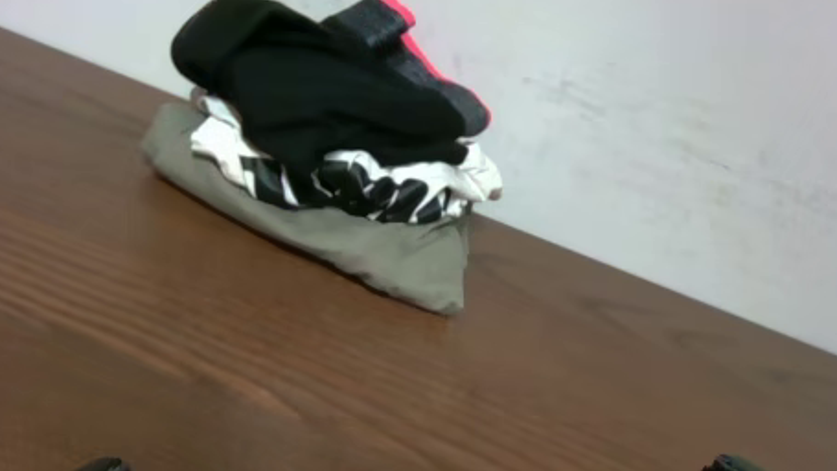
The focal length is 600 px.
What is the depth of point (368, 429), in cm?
32.9
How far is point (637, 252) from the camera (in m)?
0.635
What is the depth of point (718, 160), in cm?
57.8
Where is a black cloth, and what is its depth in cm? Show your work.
Location: (319, 100)
Edges: (188, 21), (405, 162)
Apparent size = sqrt((405 - 188)**2 + (162 - 21)**2) = 259 px
Actual size ~ 19.2 cm
Depth = focal length * actual size / apparent size = 600 * 19.2 / 259 = 44.5 cm
